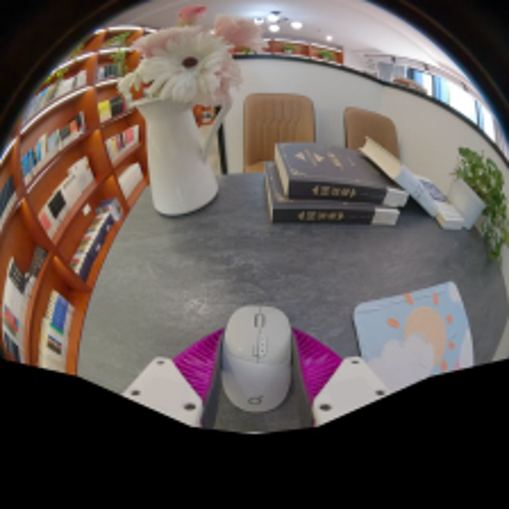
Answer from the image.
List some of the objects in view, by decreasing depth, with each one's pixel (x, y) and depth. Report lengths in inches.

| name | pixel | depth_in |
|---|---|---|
| brown leather chair | [269, 119] | 36.1 |
| brown leather chair | [357, 123] | 28.0 |
| white pitcher vase | [182, 180] | 11.2 |
| thick black book | [312, 171] | 11.0 |
| thick black book | [280, 207] | 11.0 |

